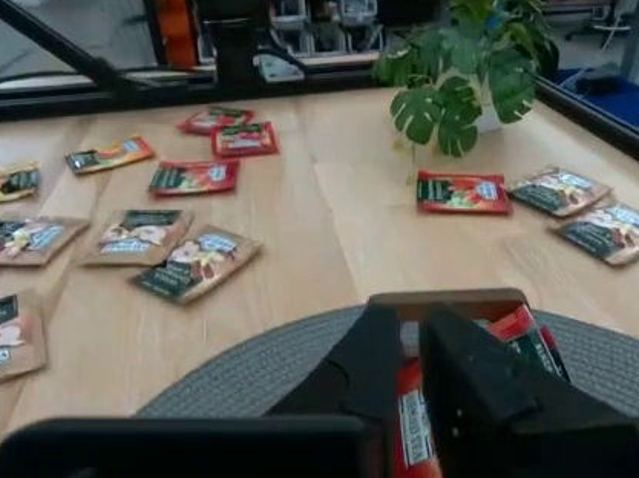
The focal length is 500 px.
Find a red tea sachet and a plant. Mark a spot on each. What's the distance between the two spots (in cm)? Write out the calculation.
Red tea sachet: pixel (451, 192), depth ≈ 41.7 cm
Plant: pixel (468, 57), depth ≈ 46.3 cm
Difference in the image plane ≈ 13.2 cm
Depth difference = 46.3 - 41.7 = 4.6 cm
Distance = √(difference in the image plane² + depth difference²) = √(13.2² + 4.6²) = 14.0 cm
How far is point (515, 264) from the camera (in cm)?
33.9
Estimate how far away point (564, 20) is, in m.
4.136
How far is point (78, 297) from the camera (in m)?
0.315
